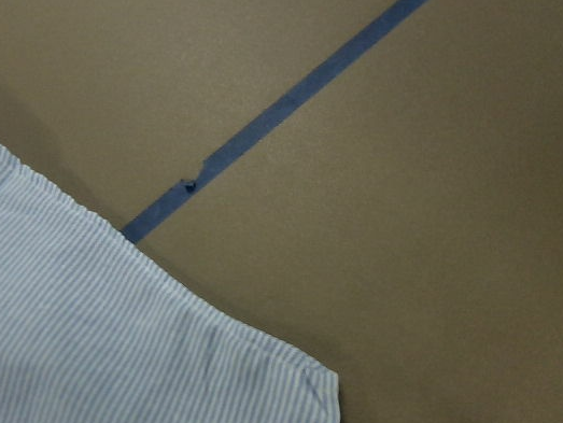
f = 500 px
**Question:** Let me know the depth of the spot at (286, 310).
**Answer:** The camera is 0.178 metres from the spot at (286, 310).

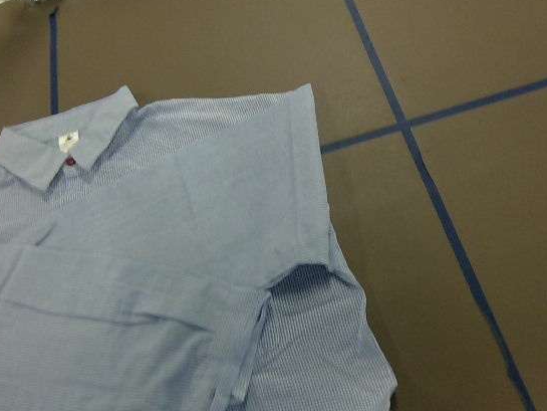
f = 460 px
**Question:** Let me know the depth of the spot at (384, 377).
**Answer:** The camera is 0.392 metres from the spot at (384, 377).

